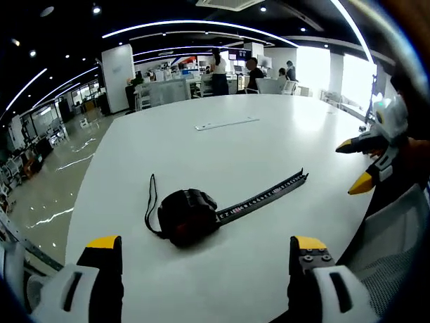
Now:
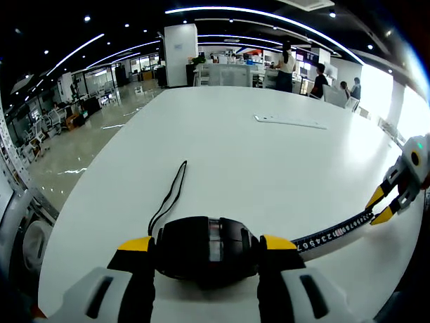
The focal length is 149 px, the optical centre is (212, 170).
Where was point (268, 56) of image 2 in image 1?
[202, 61]
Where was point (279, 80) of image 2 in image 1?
[215, 83]
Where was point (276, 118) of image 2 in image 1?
[213, 123]
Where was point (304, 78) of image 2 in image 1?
[239, 75]
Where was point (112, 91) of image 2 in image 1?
[60, 129]
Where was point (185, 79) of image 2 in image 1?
[126, 102]
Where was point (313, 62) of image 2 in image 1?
[247, 58]
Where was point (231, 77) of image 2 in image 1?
[170, 92]
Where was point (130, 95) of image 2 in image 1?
[77, 129]
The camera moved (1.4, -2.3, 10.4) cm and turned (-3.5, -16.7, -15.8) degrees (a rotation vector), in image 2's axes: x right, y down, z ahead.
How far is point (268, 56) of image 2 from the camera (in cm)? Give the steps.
Match in image 1: (202, 61)
Lens distortion: too large to triangulate
Depth by eye ≈ 435.3 cm
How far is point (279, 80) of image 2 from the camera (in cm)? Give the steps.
Match in image 1: (215, 83)
Lens distortion: too large to triangulate
Depth by eye ≈ 233.0 cm
